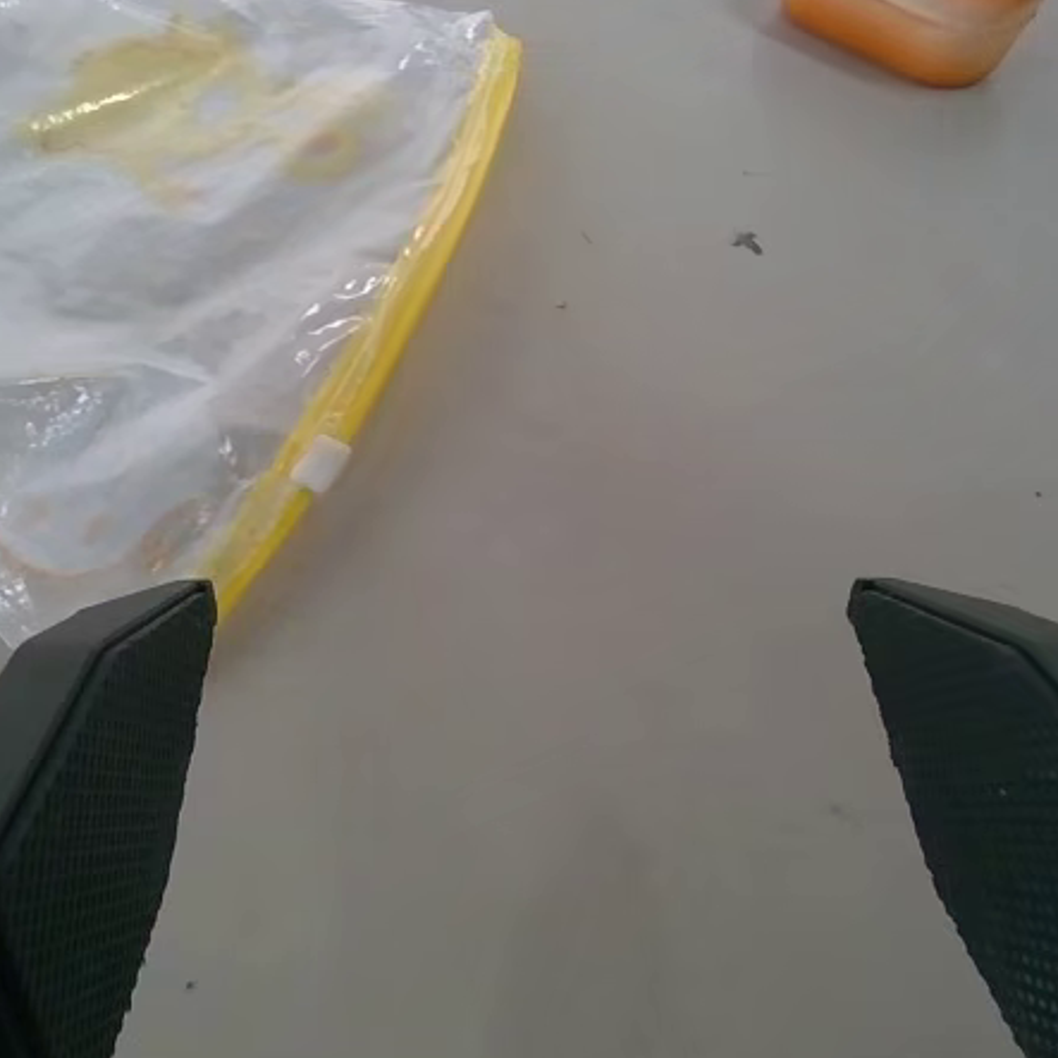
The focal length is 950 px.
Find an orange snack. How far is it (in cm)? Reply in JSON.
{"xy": [937, 17], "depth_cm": 25.6}
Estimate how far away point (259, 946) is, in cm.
11.3
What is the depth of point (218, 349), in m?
0.192
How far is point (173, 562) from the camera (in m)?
0.161
